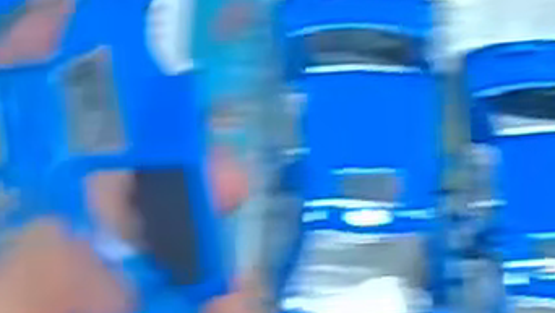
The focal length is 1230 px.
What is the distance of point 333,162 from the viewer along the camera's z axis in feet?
1.059

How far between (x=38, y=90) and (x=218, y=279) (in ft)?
0.204

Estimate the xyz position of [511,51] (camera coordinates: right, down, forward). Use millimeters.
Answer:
(66, -30, 349)

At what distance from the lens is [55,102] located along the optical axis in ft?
0.971

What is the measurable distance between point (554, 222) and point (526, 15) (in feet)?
0.269

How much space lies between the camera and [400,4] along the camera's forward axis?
0.348 m

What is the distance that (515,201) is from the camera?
0.318 m

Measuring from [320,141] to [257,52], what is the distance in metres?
0.053

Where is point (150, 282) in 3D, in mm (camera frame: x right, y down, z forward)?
(-31, 30, 295)

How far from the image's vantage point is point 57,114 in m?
0.297

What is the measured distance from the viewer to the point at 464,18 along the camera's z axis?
0.374m

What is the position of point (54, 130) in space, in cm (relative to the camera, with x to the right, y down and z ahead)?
(-5.3, -0.6, 29.6)

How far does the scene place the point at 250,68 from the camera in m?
0.366

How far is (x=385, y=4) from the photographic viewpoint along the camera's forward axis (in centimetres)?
34.7

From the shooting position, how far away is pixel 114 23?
292 mm
